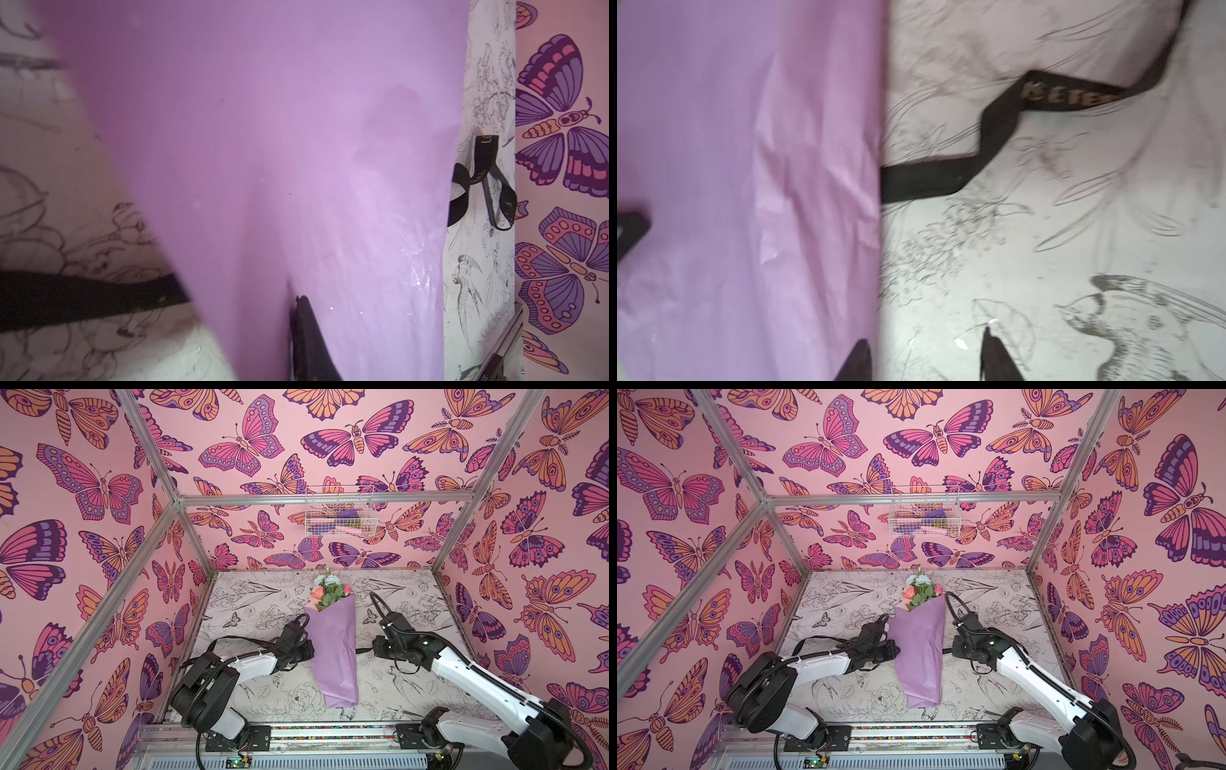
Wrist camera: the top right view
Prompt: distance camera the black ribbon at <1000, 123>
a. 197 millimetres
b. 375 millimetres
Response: a

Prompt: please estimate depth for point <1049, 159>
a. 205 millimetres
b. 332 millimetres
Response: a

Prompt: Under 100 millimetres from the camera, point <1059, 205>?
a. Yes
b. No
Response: b

